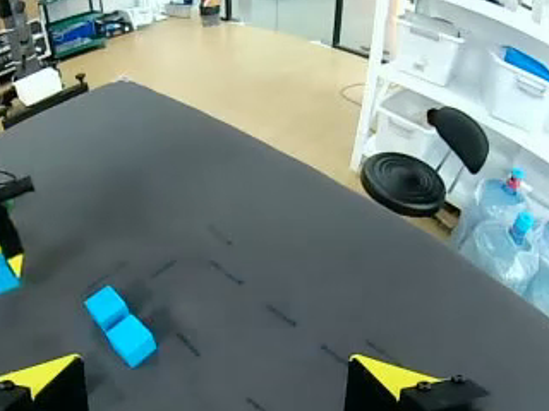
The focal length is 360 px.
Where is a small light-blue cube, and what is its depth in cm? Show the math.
Location: (127, 336)
Edge pixels: (118, 324), (146, 357)
Span in pixels = √((146 − 118)² + (357 − 324)²) = 43 px
Real span ≈ 3.7 cm
Distance = focal length × real span / span in pixels = 360 × 3.7 / 43 = 31.0 cm
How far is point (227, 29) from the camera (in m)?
3.478
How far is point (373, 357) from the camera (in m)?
0.304
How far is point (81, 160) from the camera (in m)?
0.537
